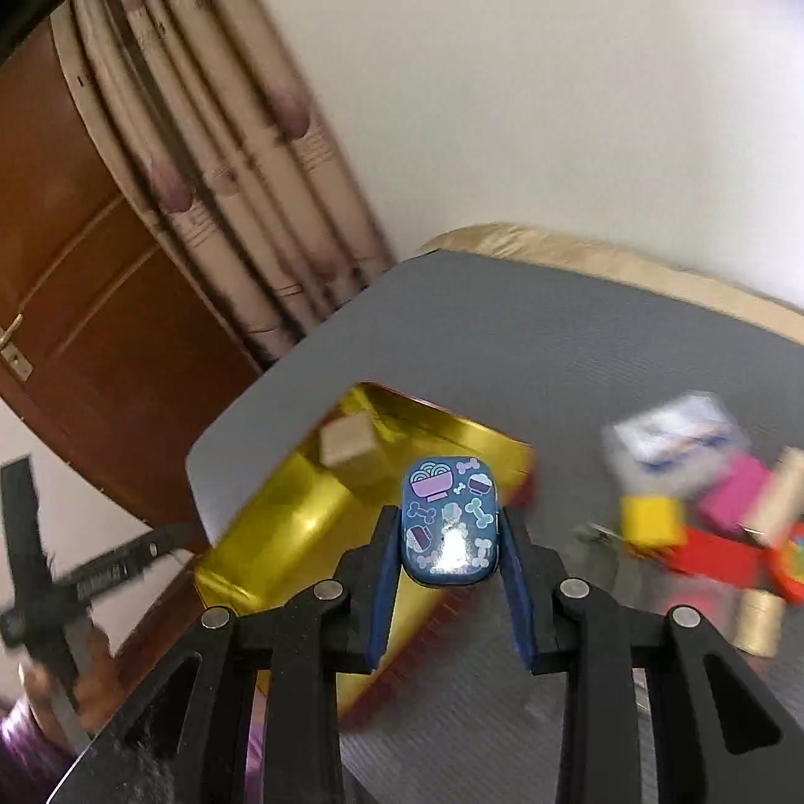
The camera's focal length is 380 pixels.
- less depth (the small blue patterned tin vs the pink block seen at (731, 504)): The small blue patterned tin
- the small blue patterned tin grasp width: 2.9 cm
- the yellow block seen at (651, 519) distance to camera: 19.5 cm
